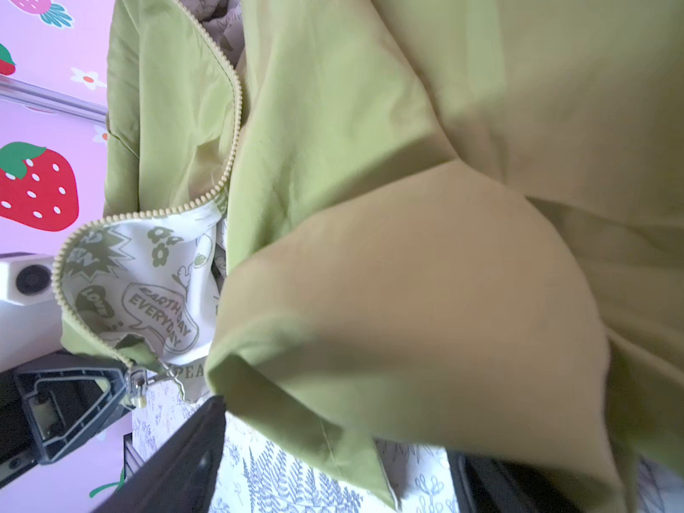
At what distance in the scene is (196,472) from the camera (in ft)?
0.25

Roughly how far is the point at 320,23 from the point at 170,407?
513 mm

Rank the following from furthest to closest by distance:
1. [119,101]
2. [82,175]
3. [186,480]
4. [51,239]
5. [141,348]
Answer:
[82,175] → [51,239] → [119,101] → [141,348] → [186,480]

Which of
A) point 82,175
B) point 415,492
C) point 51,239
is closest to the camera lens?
point 415,492

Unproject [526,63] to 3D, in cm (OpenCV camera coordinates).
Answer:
(6.2, -6.1, 9.8)

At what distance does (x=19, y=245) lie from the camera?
0.58m

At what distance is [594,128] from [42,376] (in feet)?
1.03

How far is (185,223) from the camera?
0.623 feet

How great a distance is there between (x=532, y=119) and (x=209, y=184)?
18.4cm

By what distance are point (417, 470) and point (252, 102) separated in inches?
8.14

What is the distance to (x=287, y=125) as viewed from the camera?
5.13 inches

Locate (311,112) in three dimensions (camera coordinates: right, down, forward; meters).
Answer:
(-0.014, -0.060, 0.127)

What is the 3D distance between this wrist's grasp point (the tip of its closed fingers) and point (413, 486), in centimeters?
9.5

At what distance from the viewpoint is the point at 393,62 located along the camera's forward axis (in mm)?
110

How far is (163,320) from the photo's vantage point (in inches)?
8.73

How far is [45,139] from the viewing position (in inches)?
24.72

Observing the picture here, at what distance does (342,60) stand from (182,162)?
0.19 m

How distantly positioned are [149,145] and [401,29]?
236 millimetres

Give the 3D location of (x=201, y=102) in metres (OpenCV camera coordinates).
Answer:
(-0.109, -0.111, 0.217)

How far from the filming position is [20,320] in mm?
204

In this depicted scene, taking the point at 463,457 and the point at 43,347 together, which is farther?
the point at 43,347

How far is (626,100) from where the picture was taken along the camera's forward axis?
85mm

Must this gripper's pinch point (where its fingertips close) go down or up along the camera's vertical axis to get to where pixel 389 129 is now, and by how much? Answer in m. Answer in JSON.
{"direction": "up", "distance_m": 0.096}

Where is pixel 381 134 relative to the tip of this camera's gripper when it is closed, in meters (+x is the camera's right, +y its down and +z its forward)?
(0.019, -0.094, 0.019)

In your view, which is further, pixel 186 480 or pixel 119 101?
pixel 119 101

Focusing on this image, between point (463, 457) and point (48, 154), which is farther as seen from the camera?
point (48, 154)

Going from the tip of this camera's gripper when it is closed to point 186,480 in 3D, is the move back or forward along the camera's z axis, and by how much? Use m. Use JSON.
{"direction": "back", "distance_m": 0.023}
